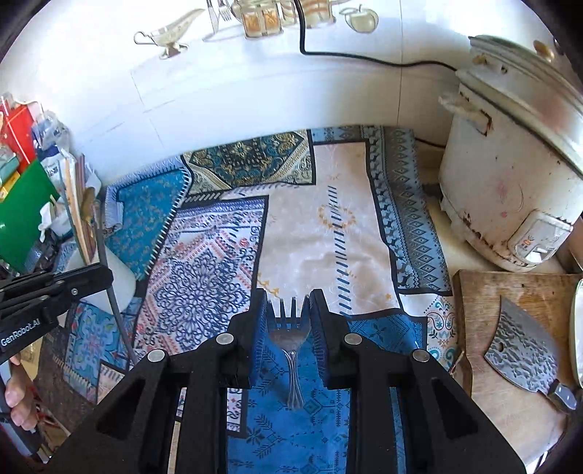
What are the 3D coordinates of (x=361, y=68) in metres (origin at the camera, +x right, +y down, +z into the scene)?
(0.113, -0.254, 0.244)

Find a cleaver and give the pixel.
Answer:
(525, 353)

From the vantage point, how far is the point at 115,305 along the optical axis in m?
0.141

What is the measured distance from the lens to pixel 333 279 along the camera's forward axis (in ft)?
0.834

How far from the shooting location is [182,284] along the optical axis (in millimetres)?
282

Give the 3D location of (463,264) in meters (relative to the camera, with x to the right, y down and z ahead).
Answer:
(0.239, 0.032, 0.230)

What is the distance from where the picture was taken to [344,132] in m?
0.335

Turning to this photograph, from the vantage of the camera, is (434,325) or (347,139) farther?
(347,139)

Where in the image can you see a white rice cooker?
[510, 175]

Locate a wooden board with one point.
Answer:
[488,291]

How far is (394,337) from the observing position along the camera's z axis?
19.5 centimetres

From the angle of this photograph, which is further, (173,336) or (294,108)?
(294,108)

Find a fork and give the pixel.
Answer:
(289, 339)

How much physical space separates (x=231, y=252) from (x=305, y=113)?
0.246m

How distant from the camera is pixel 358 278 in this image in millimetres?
248

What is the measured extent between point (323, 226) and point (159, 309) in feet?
0.827

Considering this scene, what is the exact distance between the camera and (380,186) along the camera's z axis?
332 millimetres

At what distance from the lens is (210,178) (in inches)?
16.27

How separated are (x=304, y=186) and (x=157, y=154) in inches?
12.33

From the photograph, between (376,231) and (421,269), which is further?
(376,231)

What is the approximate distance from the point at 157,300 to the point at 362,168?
0.373m
